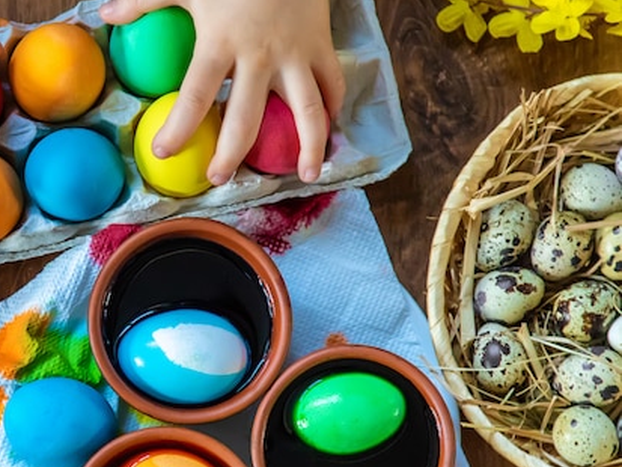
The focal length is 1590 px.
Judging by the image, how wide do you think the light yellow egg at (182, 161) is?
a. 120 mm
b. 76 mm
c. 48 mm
c
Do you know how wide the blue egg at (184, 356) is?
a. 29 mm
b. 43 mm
b
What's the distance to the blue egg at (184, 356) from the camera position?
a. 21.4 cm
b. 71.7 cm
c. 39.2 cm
b
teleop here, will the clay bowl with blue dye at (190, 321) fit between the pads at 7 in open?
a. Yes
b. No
a
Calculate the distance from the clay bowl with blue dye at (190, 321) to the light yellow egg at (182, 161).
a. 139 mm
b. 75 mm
b
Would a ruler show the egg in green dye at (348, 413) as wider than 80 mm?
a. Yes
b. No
b
